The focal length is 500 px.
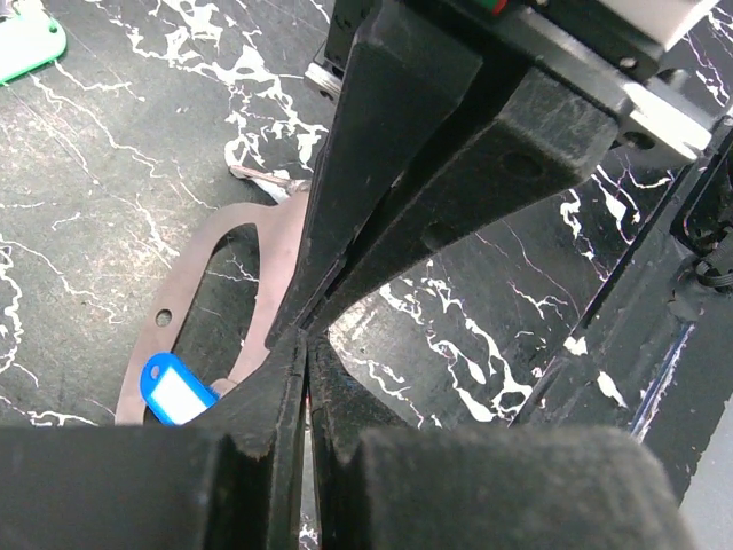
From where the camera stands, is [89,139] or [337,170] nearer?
[337,170]

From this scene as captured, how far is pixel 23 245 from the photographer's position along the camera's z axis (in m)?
0.20

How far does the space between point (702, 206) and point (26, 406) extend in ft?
1.45

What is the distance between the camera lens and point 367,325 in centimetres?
25.8

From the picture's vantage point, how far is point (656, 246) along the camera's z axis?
369 millimetres

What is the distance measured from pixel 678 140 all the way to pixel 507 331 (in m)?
0.20

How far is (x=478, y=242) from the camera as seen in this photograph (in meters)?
0.30

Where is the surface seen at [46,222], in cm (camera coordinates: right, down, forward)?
(-13.9, -2.3, 20.1)

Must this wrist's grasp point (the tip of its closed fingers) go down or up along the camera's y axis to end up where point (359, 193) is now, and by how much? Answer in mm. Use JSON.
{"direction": "up", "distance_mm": 39}

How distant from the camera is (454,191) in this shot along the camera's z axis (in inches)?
4.41

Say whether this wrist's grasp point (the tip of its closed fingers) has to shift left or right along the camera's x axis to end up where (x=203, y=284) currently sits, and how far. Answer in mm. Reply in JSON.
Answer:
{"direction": "left", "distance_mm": 58}

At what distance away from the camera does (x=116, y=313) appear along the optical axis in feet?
0.68

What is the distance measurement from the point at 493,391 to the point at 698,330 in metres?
0.18

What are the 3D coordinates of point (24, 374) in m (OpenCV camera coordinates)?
(-0.140, 0.041, 0.187)

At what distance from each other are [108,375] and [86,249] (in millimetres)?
56

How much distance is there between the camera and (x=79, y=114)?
215 mm

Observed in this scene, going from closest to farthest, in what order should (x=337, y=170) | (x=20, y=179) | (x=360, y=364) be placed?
1. (x=337, y=170)
2. (x=20, y=179)
3. (x=360, y=364)

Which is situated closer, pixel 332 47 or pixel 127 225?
pixel 332 47

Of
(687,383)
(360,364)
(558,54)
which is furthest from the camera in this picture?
(687,383)

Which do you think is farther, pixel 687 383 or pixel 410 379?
pixel 687 383

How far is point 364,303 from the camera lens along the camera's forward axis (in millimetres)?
260

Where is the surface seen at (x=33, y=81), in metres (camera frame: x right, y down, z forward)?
(-0.151, -0.088, 0.209)

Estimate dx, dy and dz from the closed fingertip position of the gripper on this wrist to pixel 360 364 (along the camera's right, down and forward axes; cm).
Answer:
(1.5, 2.7, 10.5)

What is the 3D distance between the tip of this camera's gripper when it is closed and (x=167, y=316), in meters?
0.10

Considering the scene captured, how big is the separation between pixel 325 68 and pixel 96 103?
12.2 cm

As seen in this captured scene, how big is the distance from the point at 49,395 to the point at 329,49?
0.17 meters

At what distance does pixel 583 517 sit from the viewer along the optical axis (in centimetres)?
3.1
